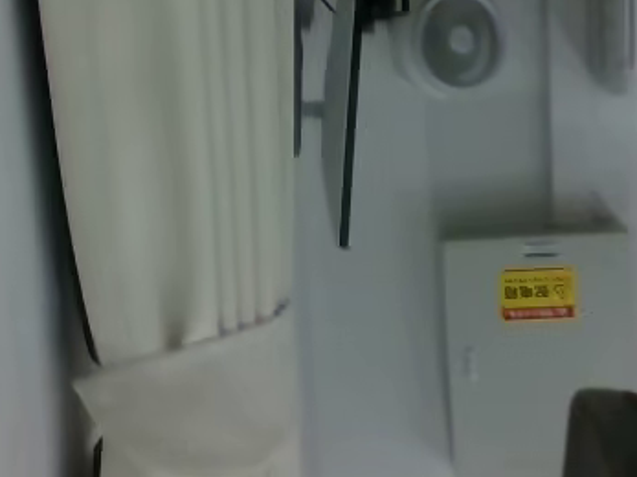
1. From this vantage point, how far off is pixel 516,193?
It's about 315.8 centimeters away.
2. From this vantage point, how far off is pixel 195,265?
It's about 80.5 centimeters away.
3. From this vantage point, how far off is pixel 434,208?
It's about 318.4 centimeters away.
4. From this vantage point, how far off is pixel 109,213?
It's about 79.5 centimeters away.
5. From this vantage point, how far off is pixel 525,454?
It's about 316.2 centimeters away.
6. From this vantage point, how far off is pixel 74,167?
It's about 79.4 centimeters away.
